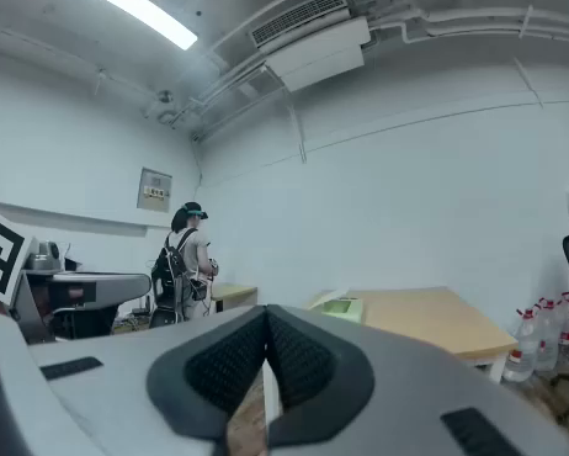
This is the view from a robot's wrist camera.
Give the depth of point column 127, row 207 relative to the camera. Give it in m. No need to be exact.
Looks like 1.84 m.
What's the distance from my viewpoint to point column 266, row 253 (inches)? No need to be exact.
Roughly 81 in from the viewpoint.
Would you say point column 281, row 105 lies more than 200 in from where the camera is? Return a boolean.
false
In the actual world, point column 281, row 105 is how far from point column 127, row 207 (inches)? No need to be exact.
About 95 in, straight-line.
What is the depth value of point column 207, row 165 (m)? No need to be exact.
Approximately 2.75 m.
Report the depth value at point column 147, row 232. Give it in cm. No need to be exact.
The camera is 210 cm from point column 147, row 232.
